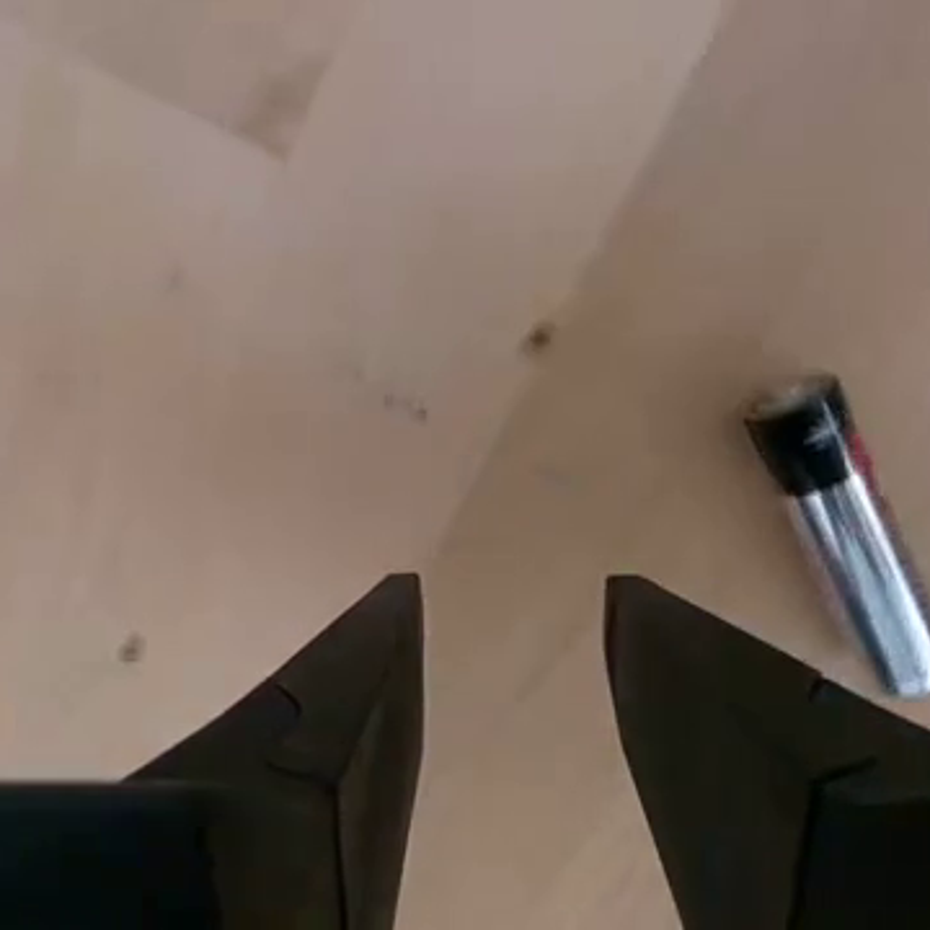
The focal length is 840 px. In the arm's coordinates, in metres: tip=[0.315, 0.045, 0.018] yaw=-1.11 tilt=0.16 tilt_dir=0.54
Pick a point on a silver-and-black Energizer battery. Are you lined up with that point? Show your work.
Silver-and-black Energizer battery: pixel (802, 424)
Going straight down, the gripper lands at: (504, 564)
Gap right in the picture ≈ 0.042 m
Gap up in the picture ≈ 0.024 m
Picture right, in the arm's axes = (cos(yaw), sin(yaw)) = (cos(-1.11), sin(-1.11)) = (0.445, -0.896)
Picture up, in the arm's axes = (-sin(yaw), cos(yaw)) = (0.896, 0.445)
Move = gap right × picture right + gap up × picture up = 0.042 × (0.445, -0.896) + 0.024 × (0.896, 0.445) = (0.040, -0.027) m
Target = tip + move = (0.315, 0.045) + (0.040, -0.027) = (0.355, 0.018) m
Distance to move = √(0.040² + (-0.027)²) = 0.048 m
Lined up (within 0.02 m)? 0.048 ≥ 0.02, so no
